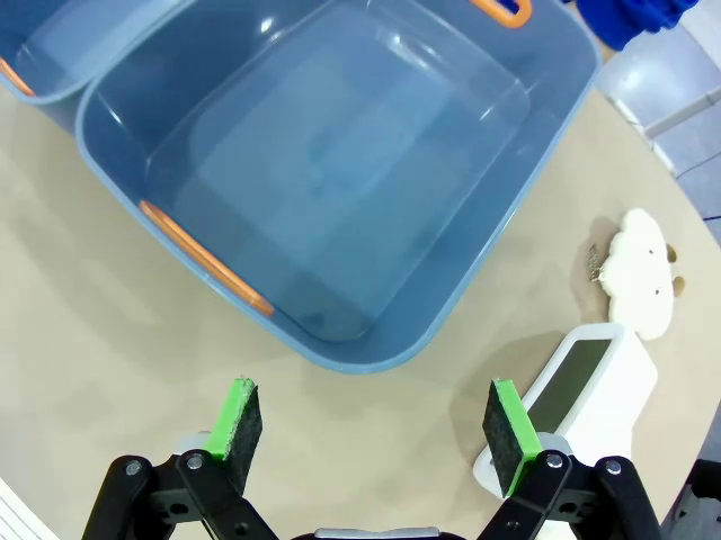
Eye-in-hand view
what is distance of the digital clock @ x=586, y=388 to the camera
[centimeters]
21.5 centimeters
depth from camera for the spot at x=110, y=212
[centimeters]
23.9 centimeters
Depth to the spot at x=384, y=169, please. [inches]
10.5 inches
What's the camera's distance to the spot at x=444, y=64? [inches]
11.3 inches
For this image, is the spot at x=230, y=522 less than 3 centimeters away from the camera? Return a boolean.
false
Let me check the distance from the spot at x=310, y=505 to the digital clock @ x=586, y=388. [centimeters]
18.9 centimeters
